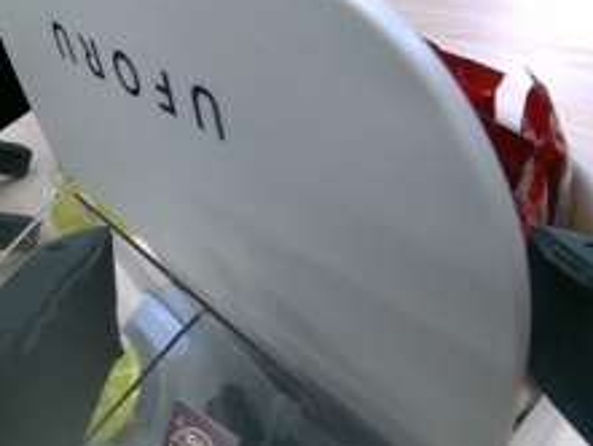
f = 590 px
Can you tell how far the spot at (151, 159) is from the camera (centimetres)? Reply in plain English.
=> The camera sees the spot at (151, 159) at a depth of 12.7 cm.
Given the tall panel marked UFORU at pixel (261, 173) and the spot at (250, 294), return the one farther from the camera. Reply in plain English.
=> Of the tall panel marked UFORU at pixel (261, 173) and the spot at (250, 294), the one farther from the camera is the spot at (250, 294).
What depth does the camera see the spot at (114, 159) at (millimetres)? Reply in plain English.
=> Measured from the camera, the spot at (114, 159) is 145 mm away.
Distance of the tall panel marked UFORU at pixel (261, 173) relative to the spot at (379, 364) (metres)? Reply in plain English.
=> The direct distance between the spot at (379, 364) and the tall panel marked UFORU at pixel (261, 173) works out to 0.039 m.
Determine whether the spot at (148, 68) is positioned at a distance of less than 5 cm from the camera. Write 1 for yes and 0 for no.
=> 0
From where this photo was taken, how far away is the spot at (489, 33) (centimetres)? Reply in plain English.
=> From the lens, the spot at (489, 33) is about 40.8 cm away.
